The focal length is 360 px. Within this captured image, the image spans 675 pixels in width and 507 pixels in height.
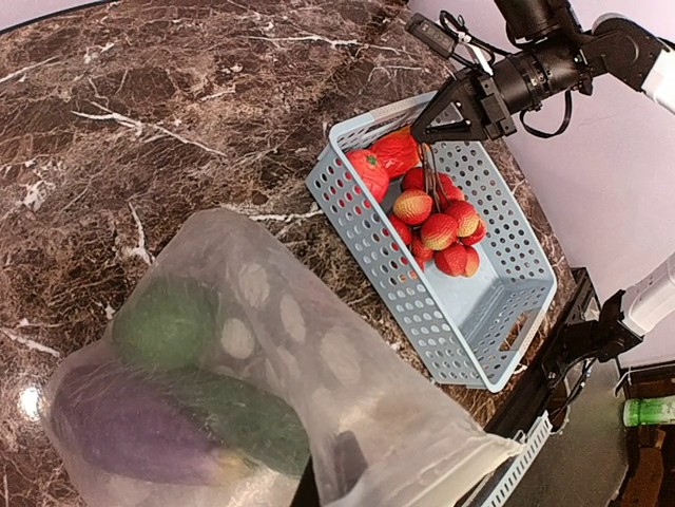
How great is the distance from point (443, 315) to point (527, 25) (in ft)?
0.94

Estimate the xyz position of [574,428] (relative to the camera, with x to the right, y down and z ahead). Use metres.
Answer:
(0.434, 0.304, 0.485)

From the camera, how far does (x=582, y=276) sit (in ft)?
2.06

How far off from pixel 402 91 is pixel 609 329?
1.548 ft

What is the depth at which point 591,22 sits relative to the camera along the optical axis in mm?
431

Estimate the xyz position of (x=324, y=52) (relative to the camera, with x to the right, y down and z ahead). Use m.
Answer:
(-0.006, -0.285, 0.455)

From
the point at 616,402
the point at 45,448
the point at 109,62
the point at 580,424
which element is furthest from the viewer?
the point at 616,402

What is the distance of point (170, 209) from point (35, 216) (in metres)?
0.13

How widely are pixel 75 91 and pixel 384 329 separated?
412 mm

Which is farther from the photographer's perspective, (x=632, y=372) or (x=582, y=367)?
(x=632, y=372)

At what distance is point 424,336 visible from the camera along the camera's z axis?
1.133ft

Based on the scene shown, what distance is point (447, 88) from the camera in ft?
1.06

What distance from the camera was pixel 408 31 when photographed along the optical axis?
29.4 cm

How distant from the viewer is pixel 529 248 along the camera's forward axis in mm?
419

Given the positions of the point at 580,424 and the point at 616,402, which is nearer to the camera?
the point at 580,424

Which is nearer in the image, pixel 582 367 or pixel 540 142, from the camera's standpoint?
pixel 582 367

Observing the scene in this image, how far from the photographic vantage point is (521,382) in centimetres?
44.7

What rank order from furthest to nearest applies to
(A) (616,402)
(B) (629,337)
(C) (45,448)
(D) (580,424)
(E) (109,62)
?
(A) (616,402)
(D) (580,424)
(B) (629,337)
(E) (109,62)
(C) (45,448)

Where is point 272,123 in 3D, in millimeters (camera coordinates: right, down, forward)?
(-62, -146, 380)

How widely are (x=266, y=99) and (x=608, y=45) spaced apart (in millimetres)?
360

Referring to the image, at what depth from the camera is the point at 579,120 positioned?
1.767ft

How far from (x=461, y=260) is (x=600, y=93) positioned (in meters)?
0.47

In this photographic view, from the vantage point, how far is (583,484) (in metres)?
0.47
